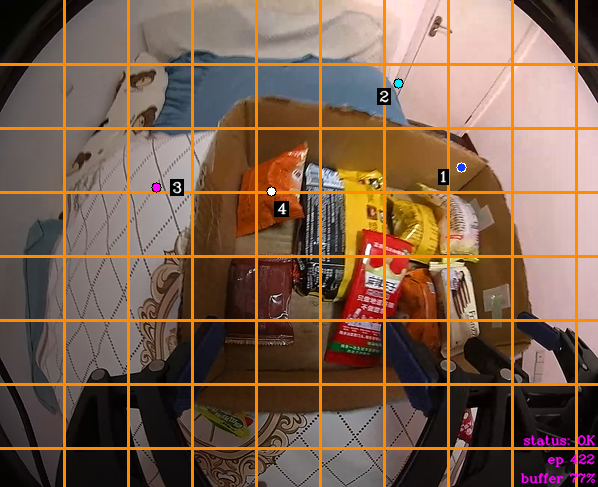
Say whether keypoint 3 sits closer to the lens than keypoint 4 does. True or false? False
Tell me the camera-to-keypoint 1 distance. 9 inches
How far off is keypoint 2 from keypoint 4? 66 inches
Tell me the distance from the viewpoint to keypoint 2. 46 inches
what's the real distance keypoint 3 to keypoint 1 16 inches
